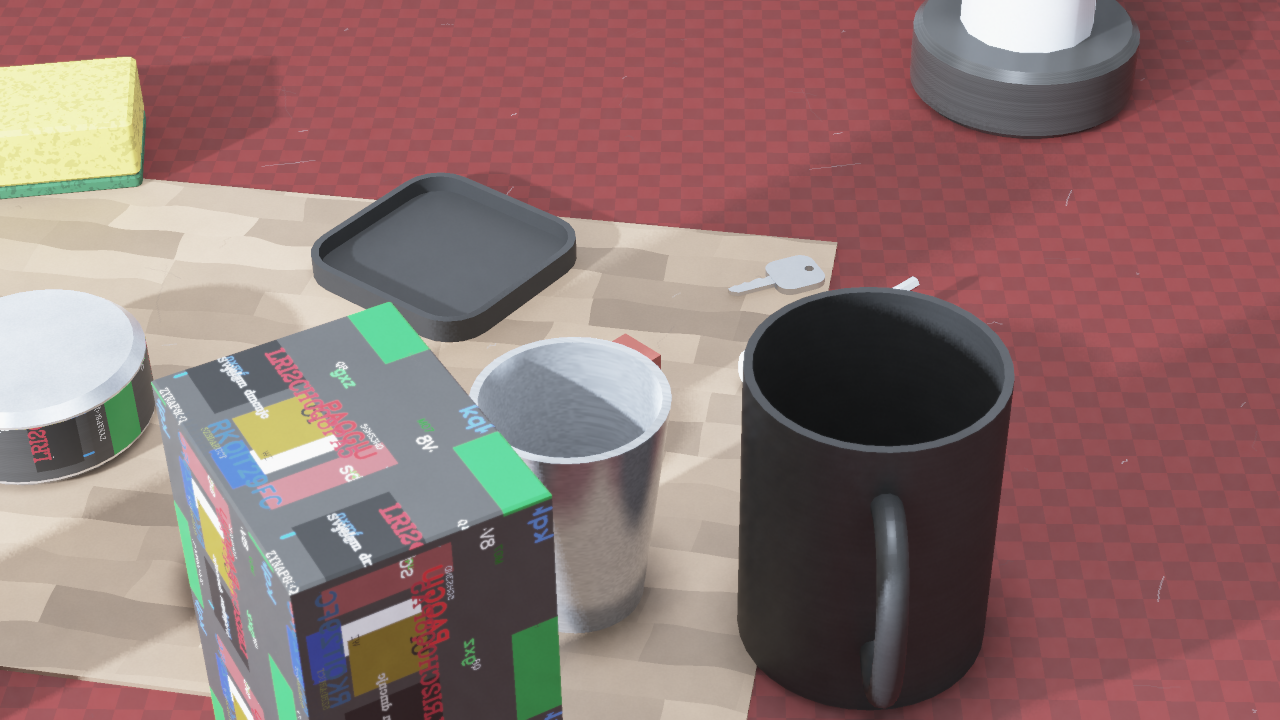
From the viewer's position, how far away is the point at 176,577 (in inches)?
30.13

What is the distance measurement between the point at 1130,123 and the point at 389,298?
1.195ft

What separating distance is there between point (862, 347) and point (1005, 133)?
0.990 ft

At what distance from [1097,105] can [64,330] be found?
0.47m

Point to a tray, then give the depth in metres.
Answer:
[445,255], 0.917 metres

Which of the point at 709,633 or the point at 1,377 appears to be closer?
the point at 709,633

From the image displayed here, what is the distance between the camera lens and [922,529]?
26.15 inches

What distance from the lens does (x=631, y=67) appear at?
3.449 ft

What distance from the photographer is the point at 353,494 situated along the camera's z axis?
0.54m

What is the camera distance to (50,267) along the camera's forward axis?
919mm

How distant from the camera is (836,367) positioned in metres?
0.73

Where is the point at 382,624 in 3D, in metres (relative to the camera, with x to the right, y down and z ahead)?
(-0.064, 0.066, 0.534)

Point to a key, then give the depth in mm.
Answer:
(785,277), 901 mm

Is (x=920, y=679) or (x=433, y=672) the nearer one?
(x=433, y=672)

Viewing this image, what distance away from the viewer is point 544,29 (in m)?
1.08

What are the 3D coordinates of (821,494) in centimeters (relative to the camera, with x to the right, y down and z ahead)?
(5.6, 4.1, 65.9)

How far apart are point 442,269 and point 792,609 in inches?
10.94

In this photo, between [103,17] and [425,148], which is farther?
[103,17]

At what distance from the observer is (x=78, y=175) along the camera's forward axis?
959 mm
